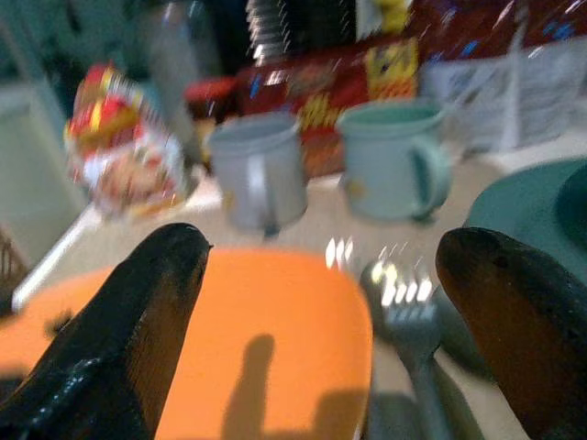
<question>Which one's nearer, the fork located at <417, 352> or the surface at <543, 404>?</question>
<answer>The nearer one is the surface at <543, 404>.</answer>
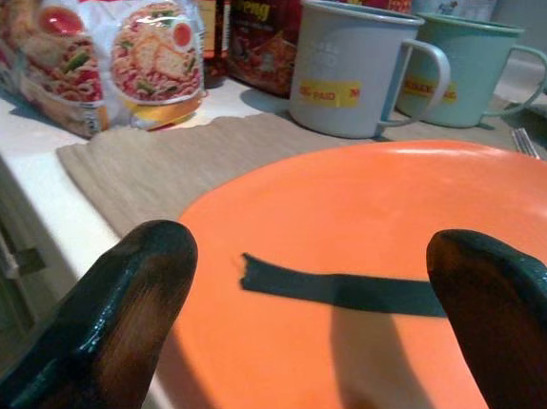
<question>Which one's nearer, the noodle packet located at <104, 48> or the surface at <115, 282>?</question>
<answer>The nearer one is the surface at <115, 282>.</answer>
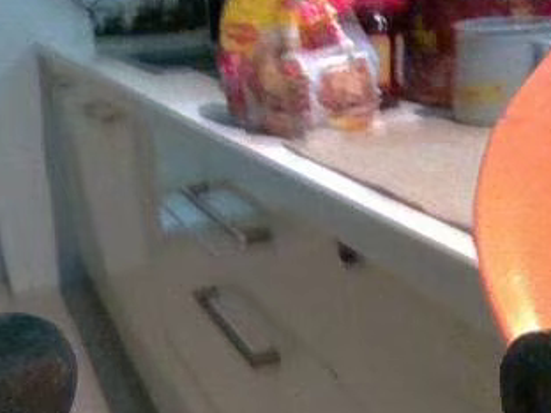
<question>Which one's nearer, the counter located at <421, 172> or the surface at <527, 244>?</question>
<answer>The nearer one is the surface at <527, 244>.</answer>
